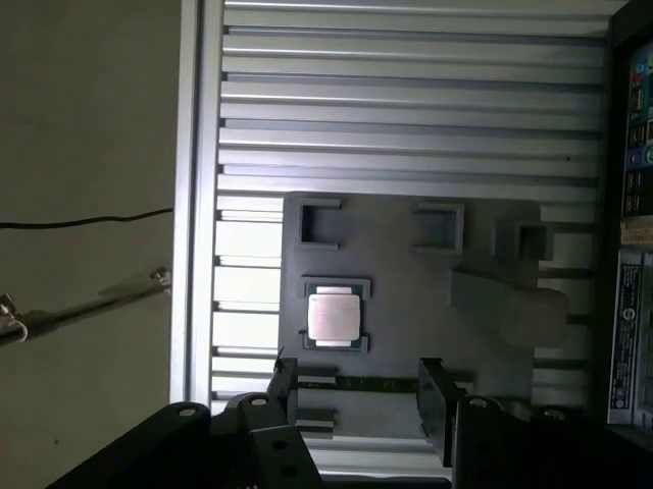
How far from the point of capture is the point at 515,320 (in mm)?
204

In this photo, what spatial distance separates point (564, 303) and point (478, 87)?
21.6cm

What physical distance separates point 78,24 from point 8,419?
1.186 m

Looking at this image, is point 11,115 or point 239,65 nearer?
point 239,65

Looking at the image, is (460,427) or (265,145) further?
(265,145)

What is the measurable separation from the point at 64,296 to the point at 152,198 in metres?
0.393

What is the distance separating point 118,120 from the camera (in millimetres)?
1156

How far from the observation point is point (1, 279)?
3.858 ft

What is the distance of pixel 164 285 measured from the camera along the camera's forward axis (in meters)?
0.896

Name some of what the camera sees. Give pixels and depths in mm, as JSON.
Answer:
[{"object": "cpu", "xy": [333, 315], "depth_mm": 327}]

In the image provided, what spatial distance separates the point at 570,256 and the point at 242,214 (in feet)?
0.935

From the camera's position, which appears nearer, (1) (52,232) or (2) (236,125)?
(2) (236,125)

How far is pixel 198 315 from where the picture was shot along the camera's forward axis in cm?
35.1

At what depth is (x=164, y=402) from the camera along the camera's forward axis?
117.5 centimetres

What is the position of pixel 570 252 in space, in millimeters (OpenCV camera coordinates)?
(209, 2, 343)

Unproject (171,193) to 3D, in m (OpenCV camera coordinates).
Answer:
(-0.449, -0.163, 1.160)

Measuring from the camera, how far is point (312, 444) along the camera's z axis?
0.354 meters

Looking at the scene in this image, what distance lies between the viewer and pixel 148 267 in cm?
116.4
